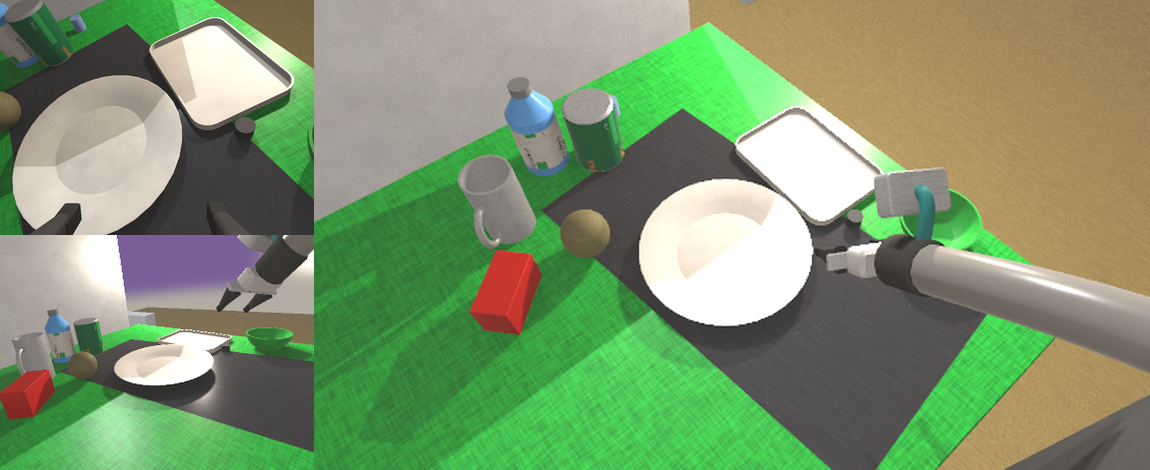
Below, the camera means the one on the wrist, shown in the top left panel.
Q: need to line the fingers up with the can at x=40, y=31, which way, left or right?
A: left
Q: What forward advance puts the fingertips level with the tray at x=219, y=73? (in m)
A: 0.24
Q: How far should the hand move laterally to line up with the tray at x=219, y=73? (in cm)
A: 10 right
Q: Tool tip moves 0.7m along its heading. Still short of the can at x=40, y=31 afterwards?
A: No.
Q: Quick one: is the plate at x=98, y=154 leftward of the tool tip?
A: Yes.
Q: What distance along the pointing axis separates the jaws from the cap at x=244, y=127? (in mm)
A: 151
